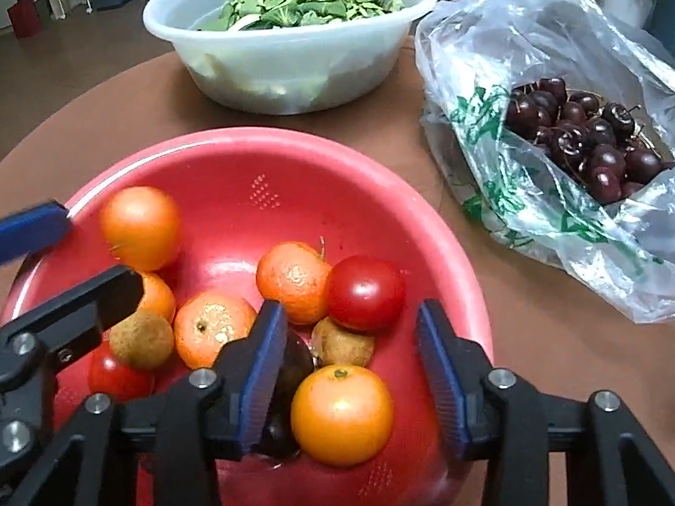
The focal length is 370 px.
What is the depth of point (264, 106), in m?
0.245
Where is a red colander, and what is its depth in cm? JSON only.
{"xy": [246, 190], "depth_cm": 17.5}
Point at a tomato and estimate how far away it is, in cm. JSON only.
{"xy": [366, 288], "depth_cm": 13.3}
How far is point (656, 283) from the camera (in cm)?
13.2
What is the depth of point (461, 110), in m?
0.181
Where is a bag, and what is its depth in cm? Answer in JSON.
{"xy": [641, 242], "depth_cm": 14.1}
